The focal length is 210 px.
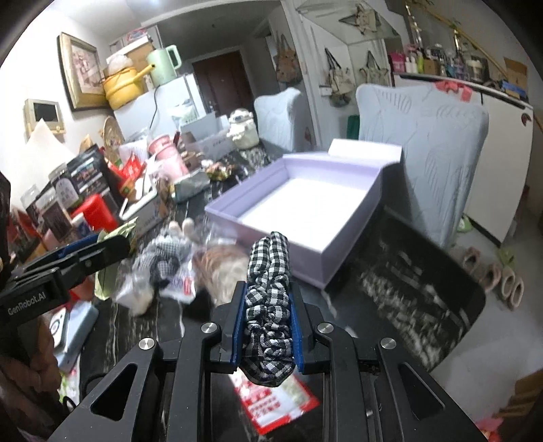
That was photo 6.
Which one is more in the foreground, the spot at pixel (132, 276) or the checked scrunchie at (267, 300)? checked scrunchie at (267, 300)
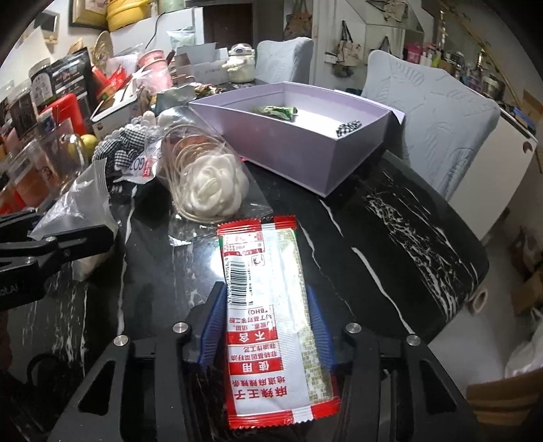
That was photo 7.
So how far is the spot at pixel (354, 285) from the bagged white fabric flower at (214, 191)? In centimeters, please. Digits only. 13.1
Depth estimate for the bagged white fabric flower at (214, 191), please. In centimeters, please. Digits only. 16.8
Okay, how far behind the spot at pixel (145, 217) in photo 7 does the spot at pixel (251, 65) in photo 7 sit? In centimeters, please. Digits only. 41.3
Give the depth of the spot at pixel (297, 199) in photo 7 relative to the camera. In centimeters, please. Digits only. 18.9
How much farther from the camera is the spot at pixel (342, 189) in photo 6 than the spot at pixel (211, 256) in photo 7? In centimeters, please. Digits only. 23.6
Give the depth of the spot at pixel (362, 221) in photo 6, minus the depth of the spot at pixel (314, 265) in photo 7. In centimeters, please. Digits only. 13.6
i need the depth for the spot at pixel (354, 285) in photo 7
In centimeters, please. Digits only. 13.3
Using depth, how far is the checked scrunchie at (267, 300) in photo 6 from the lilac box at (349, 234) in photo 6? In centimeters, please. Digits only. 18.3
